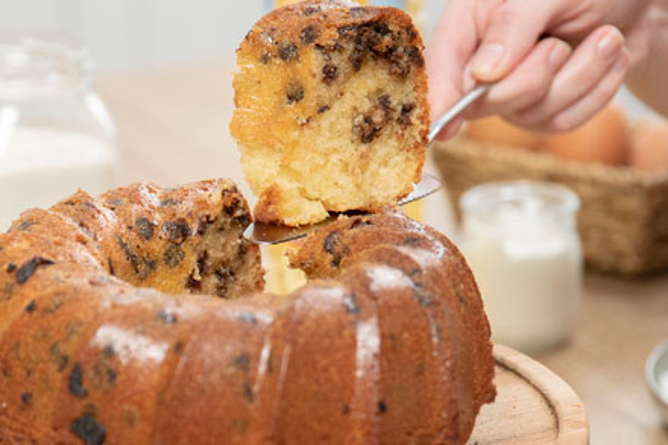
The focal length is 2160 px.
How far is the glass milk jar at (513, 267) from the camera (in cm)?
124.3
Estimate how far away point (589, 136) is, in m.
1.35
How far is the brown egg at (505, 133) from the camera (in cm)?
137.3
